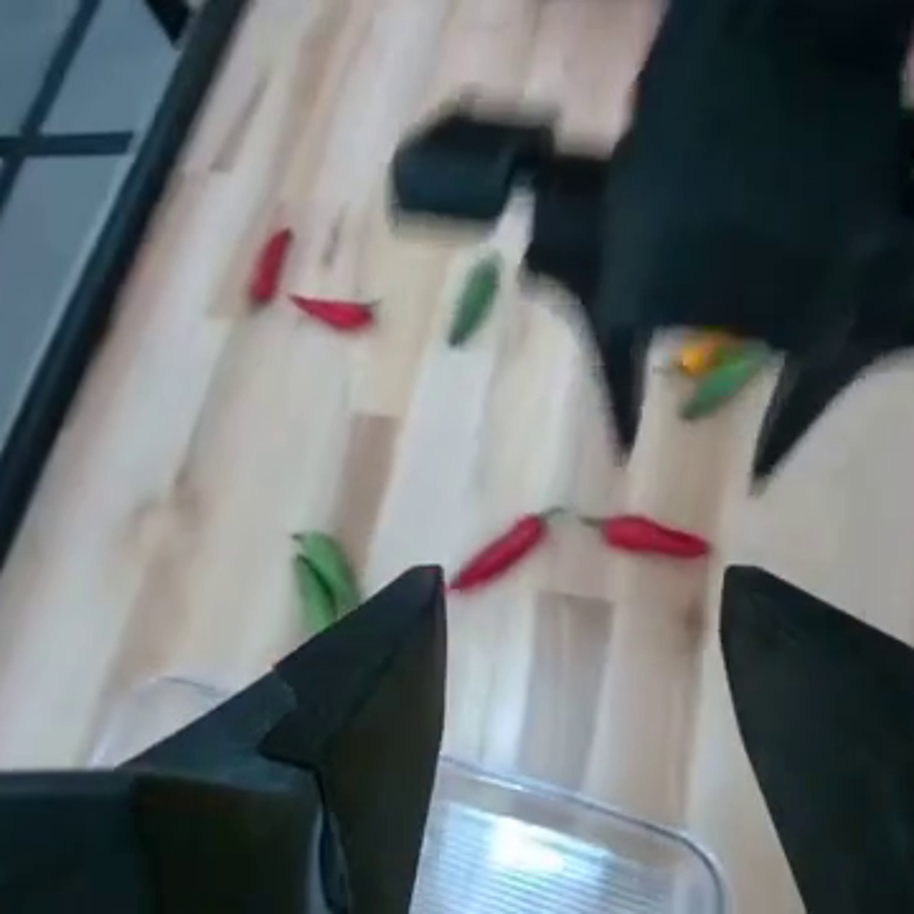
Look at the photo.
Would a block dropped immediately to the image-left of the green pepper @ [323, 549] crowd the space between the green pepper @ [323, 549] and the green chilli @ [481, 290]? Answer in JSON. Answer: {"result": "no"}
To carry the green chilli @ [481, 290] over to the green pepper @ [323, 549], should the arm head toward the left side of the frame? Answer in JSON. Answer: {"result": "yes"}
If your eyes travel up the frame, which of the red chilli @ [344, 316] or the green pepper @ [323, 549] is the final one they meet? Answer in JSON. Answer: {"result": "the red chilli"}
